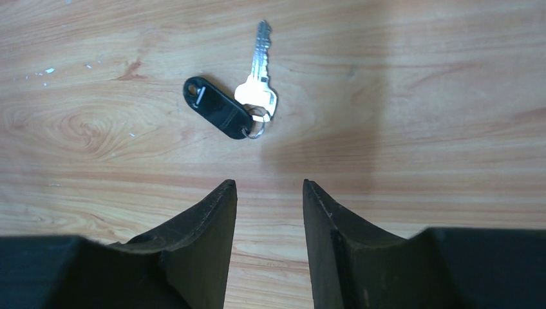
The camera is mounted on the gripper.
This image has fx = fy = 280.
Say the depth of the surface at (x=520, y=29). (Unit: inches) 4.5 inches or so.
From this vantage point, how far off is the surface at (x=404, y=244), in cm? The depth is 4.0 centimeters.
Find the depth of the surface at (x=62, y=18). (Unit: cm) 18.2 centimeters or so.
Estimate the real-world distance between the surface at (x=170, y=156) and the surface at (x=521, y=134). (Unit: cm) Roughly 19.6 centimeters in a straight line.
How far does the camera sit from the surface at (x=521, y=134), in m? Depth: 0.125 meters.
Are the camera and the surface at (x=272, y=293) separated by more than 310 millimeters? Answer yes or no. no
